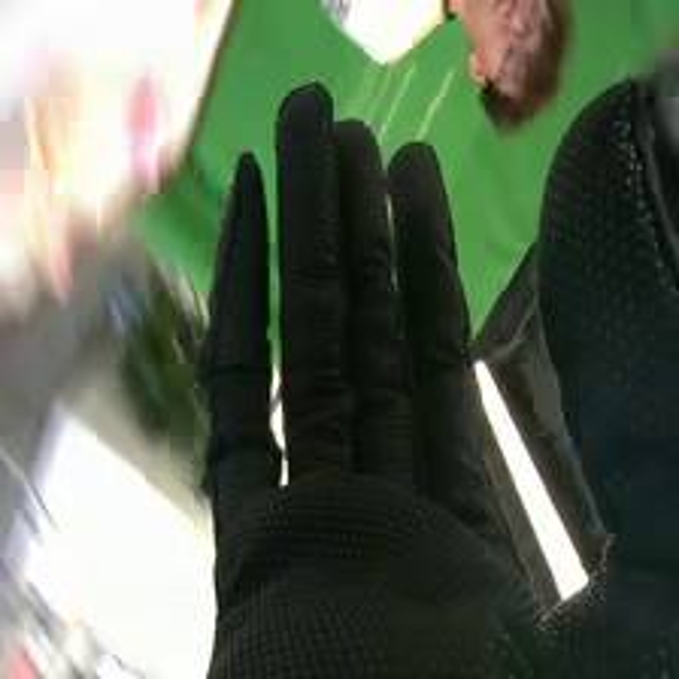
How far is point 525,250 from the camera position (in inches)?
50.10

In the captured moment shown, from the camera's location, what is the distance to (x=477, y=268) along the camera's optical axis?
1302 mm

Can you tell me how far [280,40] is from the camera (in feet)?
3.043

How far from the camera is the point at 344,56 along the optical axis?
965mm

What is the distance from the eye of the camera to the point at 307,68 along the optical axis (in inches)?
37.51

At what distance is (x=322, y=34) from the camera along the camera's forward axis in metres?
0.934

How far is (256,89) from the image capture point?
96.5 cm

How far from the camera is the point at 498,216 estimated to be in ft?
4.106

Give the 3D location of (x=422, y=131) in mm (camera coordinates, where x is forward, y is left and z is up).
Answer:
(1131, -265, 382)

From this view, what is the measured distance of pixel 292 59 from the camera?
0.943 meters
